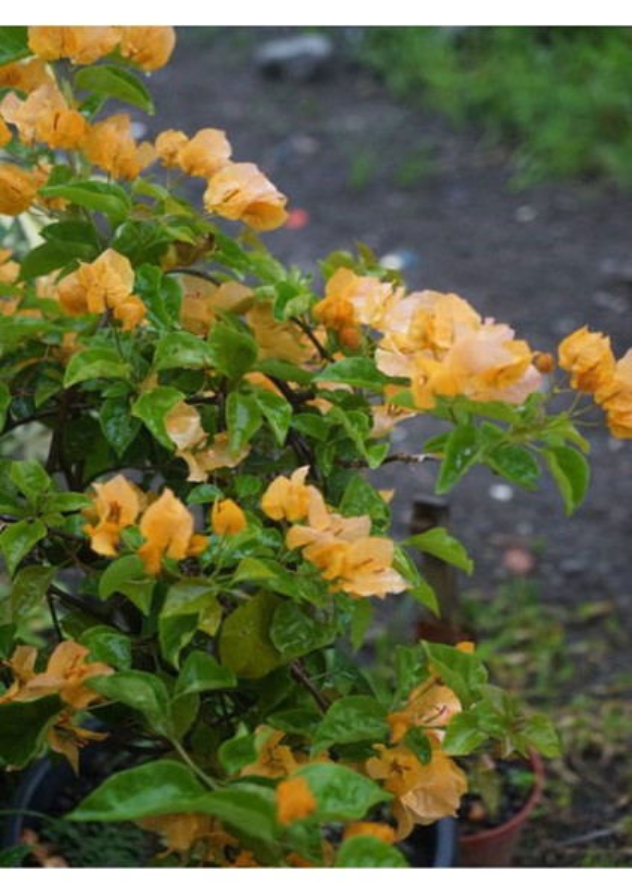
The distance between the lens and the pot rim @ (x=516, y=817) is 71.0 in.
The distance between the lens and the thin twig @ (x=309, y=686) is 50.9 in.
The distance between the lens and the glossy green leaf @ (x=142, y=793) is 42.3 in.
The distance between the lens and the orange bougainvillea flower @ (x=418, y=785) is 48.4 in.
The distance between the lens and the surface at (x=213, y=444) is 50.3 in.
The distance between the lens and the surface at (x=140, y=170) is 53.1 in.
